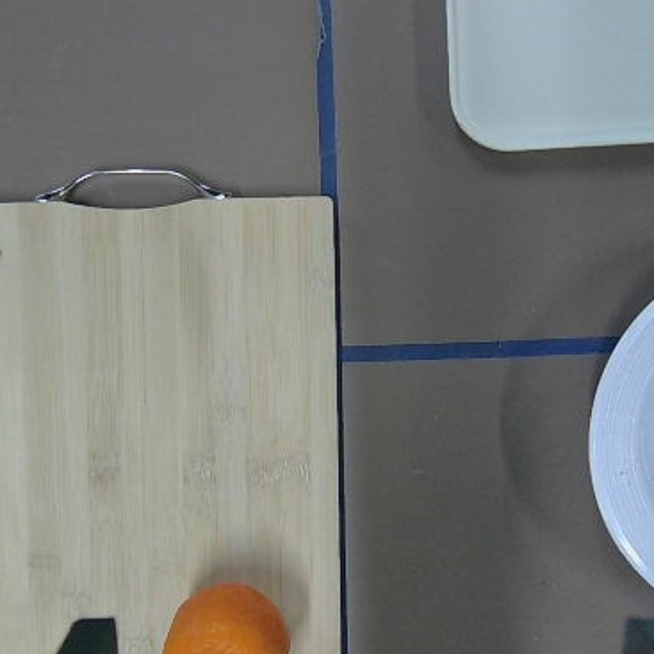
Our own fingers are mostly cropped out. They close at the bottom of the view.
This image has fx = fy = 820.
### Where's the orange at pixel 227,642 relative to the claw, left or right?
My answer: left.

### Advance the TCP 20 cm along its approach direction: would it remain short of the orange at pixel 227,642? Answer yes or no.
yes

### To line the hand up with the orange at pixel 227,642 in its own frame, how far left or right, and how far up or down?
It's 5.1 cm left and 13.2 cm down.

